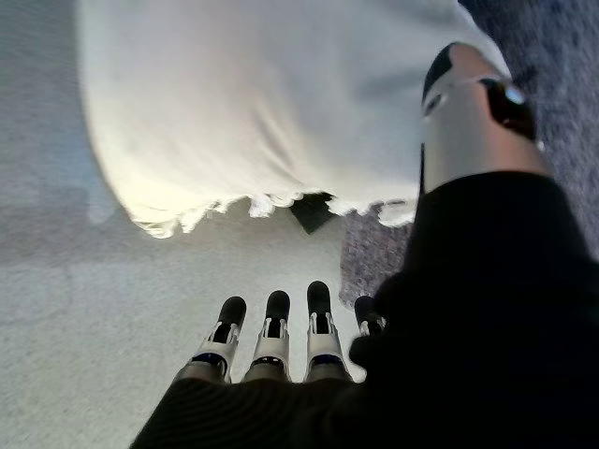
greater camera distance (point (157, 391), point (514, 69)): Point (157, 391).
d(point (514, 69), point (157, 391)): 19.5 inches.
